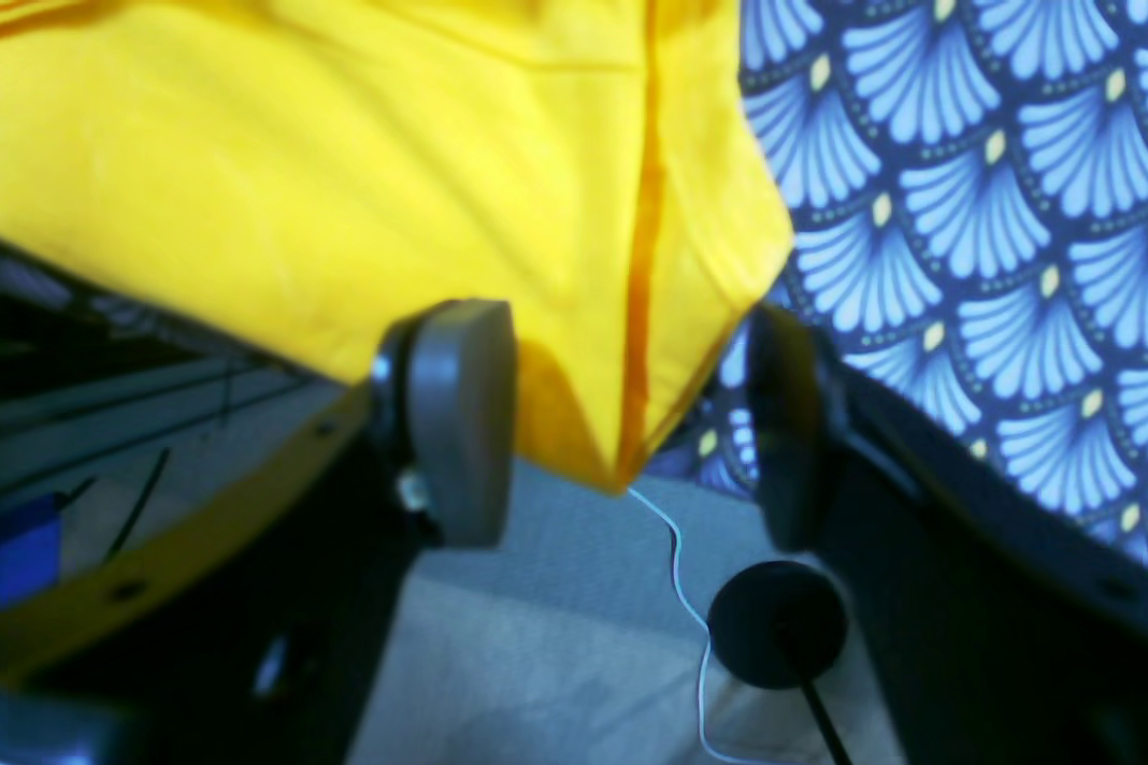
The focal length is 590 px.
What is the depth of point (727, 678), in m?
1.004
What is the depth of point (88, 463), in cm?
33.1
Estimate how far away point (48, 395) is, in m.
0.298
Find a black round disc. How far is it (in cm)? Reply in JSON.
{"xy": [777, 616], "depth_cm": 94.8}
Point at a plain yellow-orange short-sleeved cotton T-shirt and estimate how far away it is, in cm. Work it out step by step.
Location: (304, 168)
Edges: (14, 244), (788, 244)
Size in the image = 788 − 14 = 774 px
True size ≈ 16.1 cm
Depth = focal length × true size / size in the image = 590 × 16.1 / 774 = 12.3 cm
